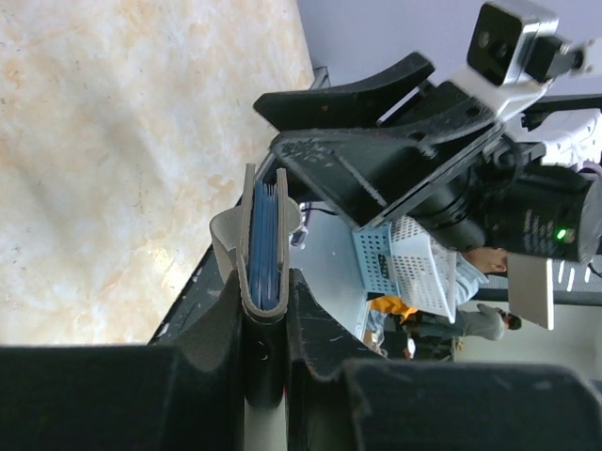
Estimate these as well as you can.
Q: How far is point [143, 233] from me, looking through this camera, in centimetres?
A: approximately 31.3 cm
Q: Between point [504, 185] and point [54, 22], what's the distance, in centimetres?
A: approximately 31.3 cm
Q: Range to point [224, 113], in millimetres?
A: approximately 431 mm
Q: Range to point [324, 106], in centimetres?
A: approximately 26.8 cm
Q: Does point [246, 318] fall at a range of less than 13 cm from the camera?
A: yes
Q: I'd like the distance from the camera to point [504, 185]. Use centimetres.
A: approximately 28.8 cm
